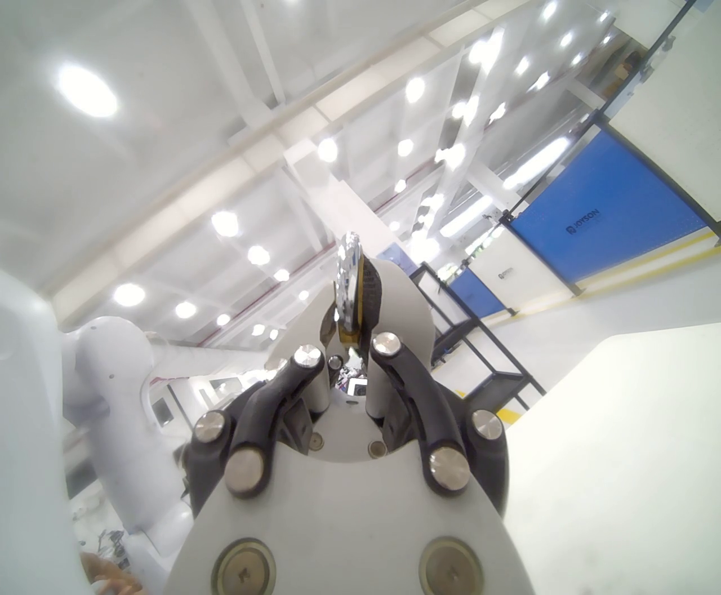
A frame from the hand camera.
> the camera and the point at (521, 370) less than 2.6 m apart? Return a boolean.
true
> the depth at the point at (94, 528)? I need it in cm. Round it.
373
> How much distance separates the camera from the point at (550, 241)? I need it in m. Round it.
2.83
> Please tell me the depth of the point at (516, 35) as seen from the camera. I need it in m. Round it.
4.17
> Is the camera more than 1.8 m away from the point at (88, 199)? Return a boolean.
true
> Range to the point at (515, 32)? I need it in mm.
4084
